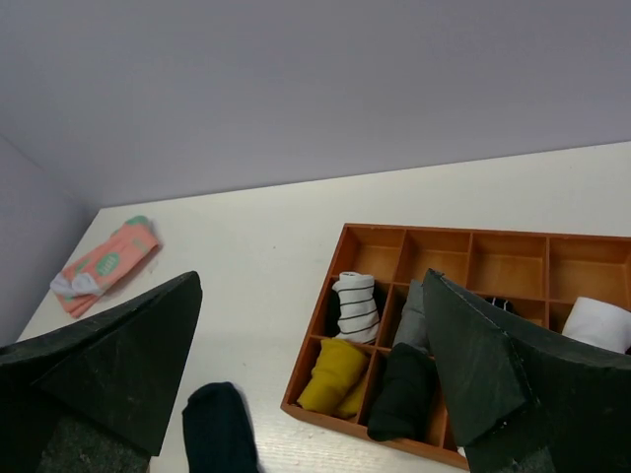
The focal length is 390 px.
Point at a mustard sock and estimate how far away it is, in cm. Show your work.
Pixel: (340, 364)
Edges: (320, 411), (347, 343)
Size in pixels = sqrt((347 - 320)**2 + (411 - 343)**2) = 73 px
Actual size ~ 7.8 cm
Distance from the camera = focal length * actual size / size in pixels = 390 * 7.8 / 73 = 41.7 cm
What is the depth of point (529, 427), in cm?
7.1
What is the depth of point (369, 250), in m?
0.571
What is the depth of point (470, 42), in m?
0.469
